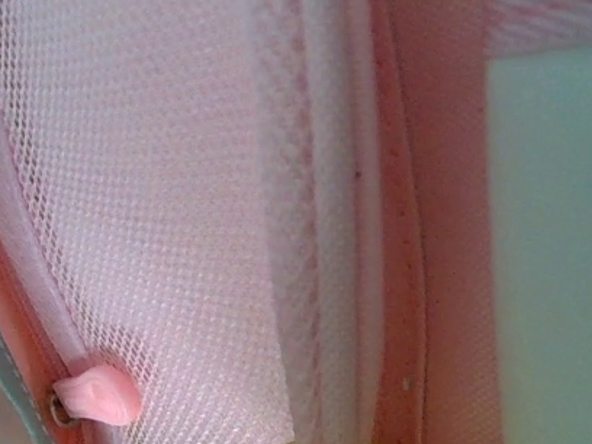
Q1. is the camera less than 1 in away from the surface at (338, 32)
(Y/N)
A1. N

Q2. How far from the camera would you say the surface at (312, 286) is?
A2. about 2.9 in

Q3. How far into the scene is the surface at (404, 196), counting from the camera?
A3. about 3.2 in

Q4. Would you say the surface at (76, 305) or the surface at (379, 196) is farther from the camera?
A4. the surface at (76, 305)

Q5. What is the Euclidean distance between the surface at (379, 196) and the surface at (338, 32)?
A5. about 0.8 in

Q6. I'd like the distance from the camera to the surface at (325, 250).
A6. about 2.8 in

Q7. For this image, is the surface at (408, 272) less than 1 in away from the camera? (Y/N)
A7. N

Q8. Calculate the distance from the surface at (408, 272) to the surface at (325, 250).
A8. about 0.7 in

